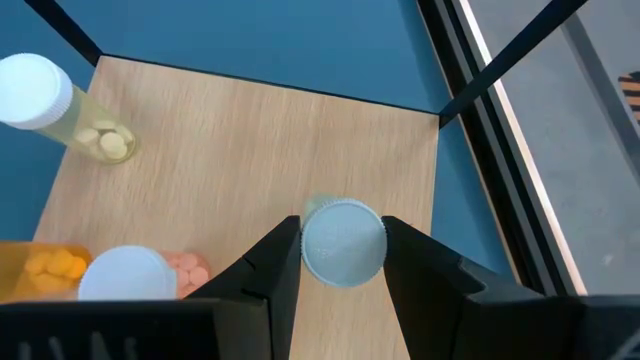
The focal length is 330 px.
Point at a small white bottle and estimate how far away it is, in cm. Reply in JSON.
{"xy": [47, 106], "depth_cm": 11.1}
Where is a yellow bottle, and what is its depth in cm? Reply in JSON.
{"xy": [43, 268], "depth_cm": 13.4}
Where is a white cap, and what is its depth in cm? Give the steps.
Pixel: (36, 88)
Edges: (36, 55), (36, 128)
Apparent size = 128 - 55 = 73 px
Actual size ≈ 2.6 cm
Depth = focal length * actual size / apparent size = 330 * 2.6 / 73 = 11.8 cm
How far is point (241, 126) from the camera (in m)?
0.174
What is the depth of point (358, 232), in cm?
9.6
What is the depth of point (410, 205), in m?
0.171
